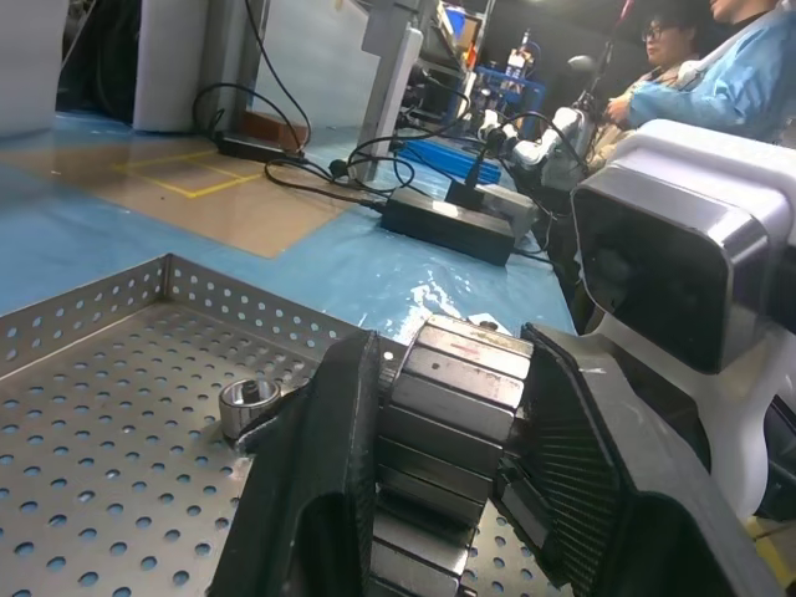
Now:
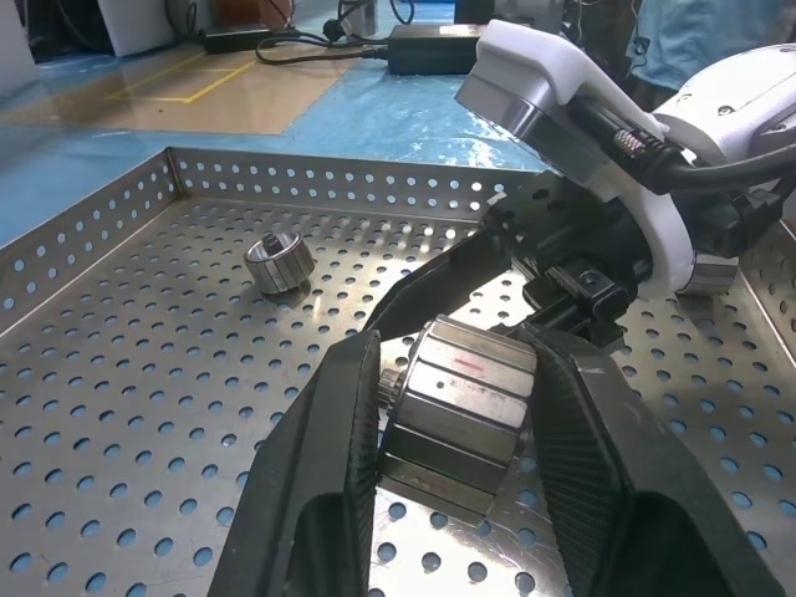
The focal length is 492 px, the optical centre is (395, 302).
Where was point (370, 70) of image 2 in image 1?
[363, 217]
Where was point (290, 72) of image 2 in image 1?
[291, 196]
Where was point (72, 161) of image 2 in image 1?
[61, 224]
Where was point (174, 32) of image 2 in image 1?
[194, 125]
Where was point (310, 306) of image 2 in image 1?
hidden
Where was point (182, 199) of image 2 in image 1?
[162, 302]
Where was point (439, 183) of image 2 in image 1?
hidden
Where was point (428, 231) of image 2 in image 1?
hidden
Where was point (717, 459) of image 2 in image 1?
out of view
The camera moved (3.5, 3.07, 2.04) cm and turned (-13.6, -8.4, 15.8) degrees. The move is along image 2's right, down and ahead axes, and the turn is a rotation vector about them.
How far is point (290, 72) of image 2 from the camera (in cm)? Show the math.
In image 1: (291, 196)
Lens distortion: small
With the camera's turn undone = (291, 196) rotated by (13.6, 8.4, -15.8) degrees = (316, 96)
Shift in x = 316 - 290 = 26 px
Pixels from centre = 316 - 395 = -79 px
Depth = (focal length * move right - pixels from centre * move ahead) / shift = (492 * 3.5 - (-79) * 2.04) / 26 = (1722 - (-161.16)) / 26 = 1883.16 / 26 = 72.4 cm
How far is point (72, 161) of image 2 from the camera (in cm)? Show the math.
In image 1: (61, 224)
Lens distortion: small
With the camera's turn undone = (61, 224) rotated by (13.6, 8.4, -15.8) degrees = (122, 195)
Shift in x = 122 - 72 = 50 px
Pixels from centre = 122 - 395 = -273 px
Depth = (focal length * move right - pixels from centre * move ahead) / shift = (492 * 3.5 - (-273) * 2.04) / 50 = (1722 - (-556.92)) / 50 = 2278.92 / 50 = 45.6 cm
